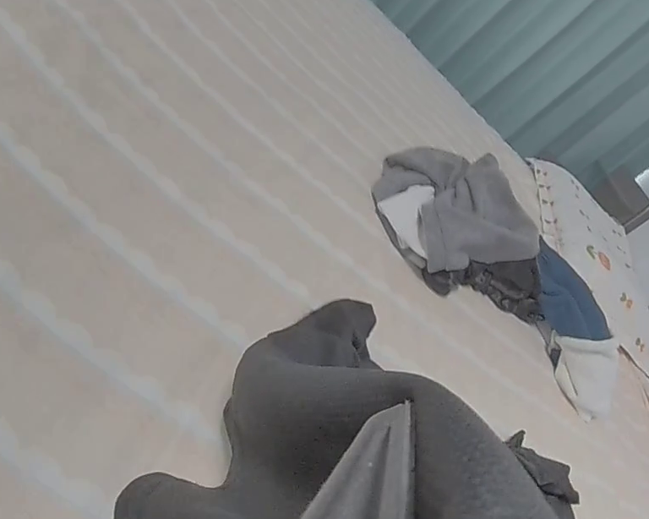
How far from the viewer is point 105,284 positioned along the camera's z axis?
0.293 metres

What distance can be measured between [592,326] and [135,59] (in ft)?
2.339

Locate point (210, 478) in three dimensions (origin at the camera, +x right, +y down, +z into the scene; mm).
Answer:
(-74, 138, 269)

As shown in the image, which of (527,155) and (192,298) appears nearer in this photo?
(192,298)

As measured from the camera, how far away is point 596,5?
47.61 inches

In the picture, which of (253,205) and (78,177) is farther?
(253,205)

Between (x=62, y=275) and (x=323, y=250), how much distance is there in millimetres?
247

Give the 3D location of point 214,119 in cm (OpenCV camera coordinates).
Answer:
(-11.9, -14.3, 44.9)

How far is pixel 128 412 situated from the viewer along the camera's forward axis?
0.854 feet

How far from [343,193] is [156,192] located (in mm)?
242

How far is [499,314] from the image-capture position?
629mm

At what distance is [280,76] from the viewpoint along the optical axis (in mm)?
586

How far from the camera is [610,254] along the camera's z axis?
3.120ft

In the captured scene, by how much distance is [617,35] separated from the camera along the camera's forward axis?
1.240 m

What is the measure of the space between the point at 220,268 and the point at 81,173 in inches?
5.14

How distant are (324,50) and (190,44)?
0.324 meters

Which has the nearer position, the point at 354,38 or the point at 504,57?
the point at 354,38

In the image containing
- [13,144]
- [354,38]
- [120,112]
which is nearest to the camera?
[13,144]

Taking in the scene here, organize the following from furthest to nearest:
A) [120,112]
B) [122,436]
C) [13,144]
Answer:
[120,112], [13,144], [122,436]

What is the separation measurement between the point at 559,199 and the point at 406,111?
562 millimetres

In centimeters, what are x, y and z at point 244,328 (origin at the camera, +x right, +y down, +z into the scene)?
(-6.2, 5.3, 34.7)

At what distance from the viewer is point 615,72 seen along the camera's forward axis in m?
1.321

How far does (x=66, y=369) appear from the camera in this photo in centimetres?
25.0
